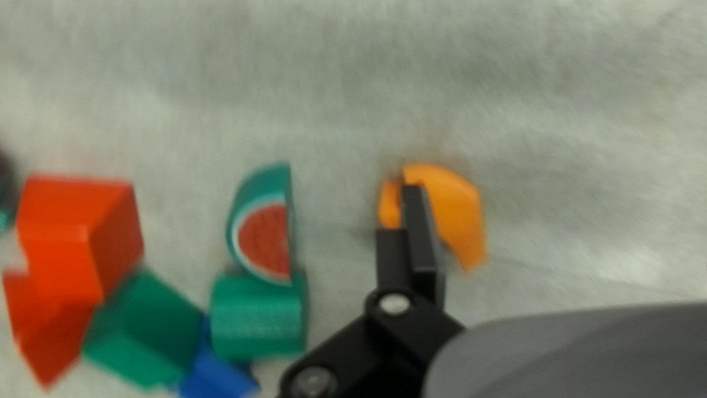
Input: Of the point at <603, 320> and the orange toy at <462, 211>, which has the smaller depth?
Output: The point at <603, 320>, by the look of it.
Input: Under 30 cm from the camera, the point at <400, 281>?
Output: Yes
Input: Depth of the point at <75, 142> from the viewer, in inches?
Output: I'd estimate 8.8 in.
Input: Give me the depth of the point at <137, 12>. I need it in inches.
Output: About 7.4 in.
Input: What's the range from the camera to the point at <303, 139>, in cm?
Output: Depth: 22.1 cm.
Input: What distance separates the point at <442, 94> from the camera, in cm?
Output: 20.6 cm, roughly.
